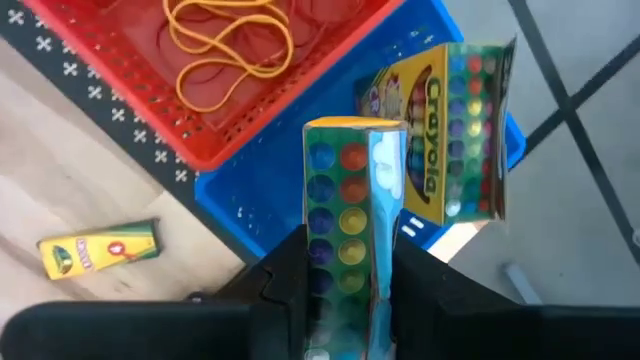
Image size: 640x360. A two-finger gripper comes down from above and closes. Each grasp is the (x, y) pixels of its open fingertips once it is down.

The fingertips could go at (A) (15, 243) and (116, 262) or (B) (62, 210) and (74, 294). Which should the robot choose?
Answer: B

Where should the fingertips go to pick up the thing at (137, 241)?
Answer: [[99, 207], [109, 288]]

